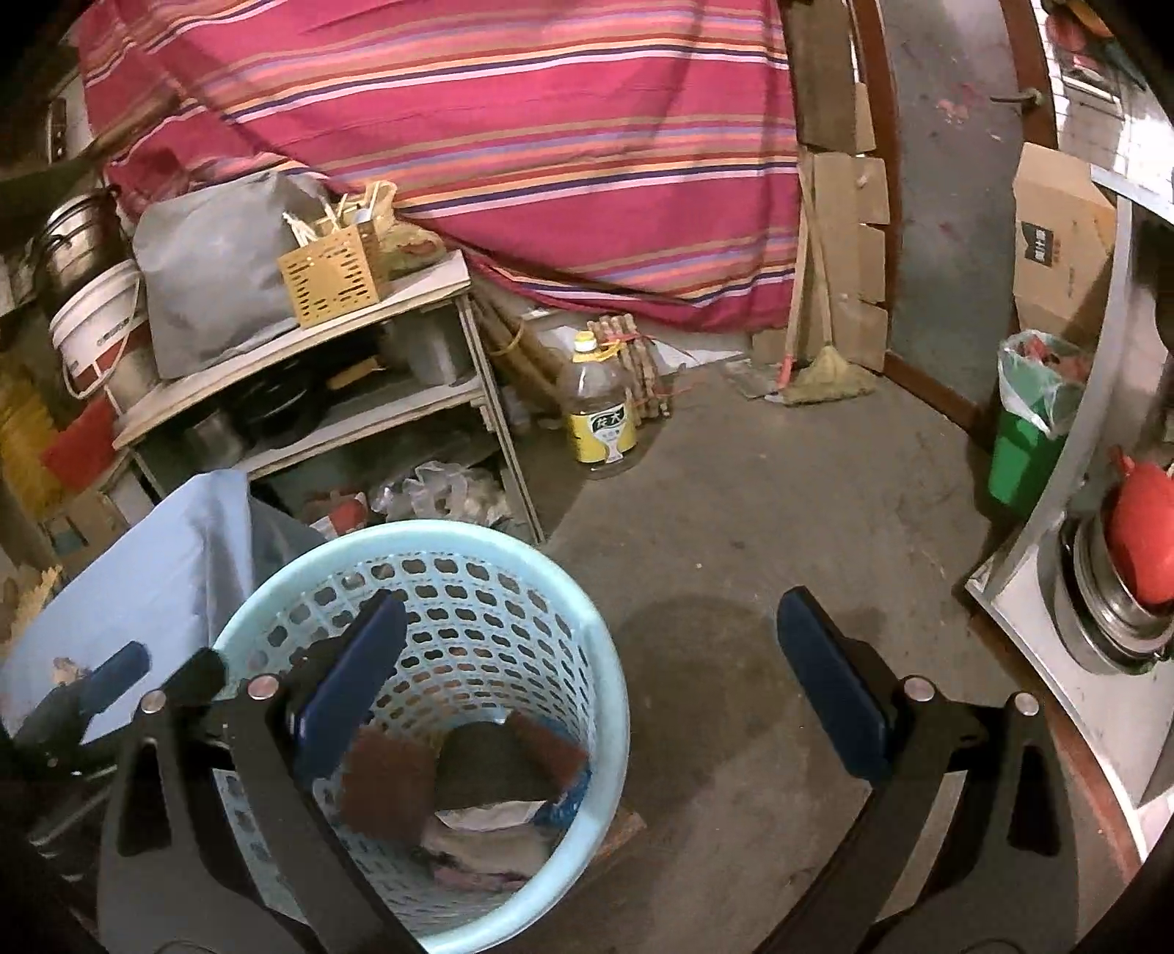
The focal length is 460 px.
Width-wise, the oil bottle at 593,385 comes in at 0.15 meters.
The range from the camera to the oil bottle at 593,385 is 0.99 meters.
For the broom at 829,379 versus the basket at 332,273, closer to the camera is the basket.
